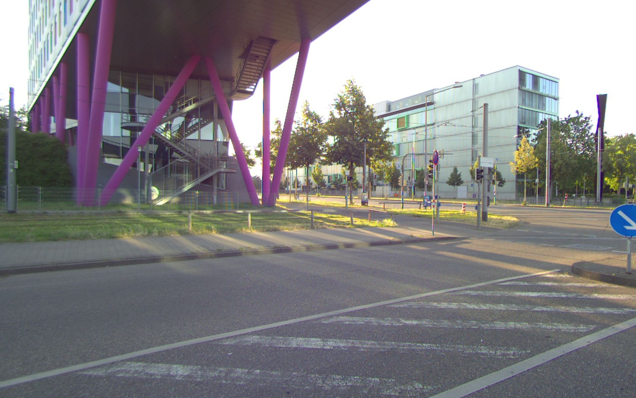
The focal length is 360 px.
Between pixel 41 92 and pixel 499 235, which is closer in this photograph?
pixel 499 235

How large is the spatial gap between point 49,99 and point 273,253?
44.0 meters

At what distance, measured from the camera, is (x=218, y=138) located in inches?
1441

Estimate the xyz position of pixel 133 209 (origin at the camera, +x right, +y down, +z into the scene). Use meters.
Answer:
(-10.87, 0.58, 21.82)

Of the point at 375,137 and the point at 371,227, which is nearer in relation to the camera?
the point at 371,227

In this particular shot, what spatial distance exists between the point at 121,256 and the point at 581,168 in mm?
76123

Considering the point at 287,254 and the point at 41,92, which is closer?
the point at 287,254

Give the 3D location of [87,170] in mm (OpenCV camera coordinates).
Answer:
(-15086, -1785, 24328)

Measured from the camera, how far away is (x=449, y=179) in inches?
3067

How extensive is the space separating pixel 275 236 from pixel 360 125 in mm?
28110

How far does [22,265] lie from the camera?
7.33 meters

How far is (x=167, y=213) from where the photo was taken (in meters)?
21.3

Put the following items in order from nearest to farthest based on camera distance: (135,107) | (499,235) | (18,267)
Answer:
1. (18,267)
2. (499,235)
3. (135,107)

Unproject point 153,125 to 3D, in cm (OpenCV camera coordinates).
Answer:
(-1420, -611, 3196)

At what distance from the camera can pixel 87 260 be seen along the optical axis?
7.89m

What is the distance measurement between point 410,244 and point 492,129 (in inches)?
2963

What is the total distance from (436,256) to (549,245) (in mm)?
4621

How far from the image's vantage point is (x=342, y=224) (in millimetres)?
15743

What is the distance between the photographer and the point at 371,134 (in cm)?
3815

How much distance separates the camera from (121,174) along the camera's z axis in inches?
1084

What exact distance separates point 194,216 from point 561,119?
236 ft

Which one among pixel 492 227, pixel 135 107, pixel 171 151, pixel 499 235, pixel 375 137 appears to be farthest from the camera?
pixel 375 137

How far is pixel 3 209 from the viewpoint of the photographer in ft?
61.2
